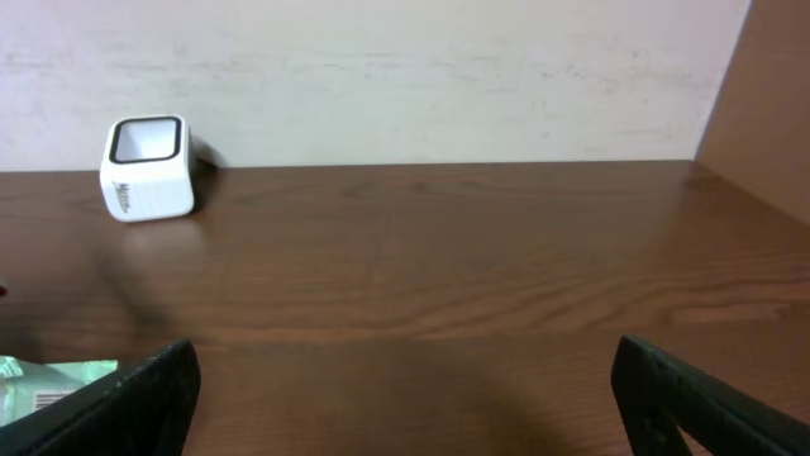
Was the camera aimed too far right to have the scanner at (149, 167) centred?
Yes.
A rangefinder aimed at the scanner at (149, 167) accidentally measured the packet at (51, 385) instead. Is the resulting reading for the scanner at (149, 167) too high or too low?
Too low.
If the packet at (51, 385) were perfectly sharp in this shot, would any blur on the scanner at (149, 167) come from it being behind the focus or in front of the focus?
Behind the focus.
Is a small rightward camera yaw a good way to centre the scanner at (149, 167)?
No.
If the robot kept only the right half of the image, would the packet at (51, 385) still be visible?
No.
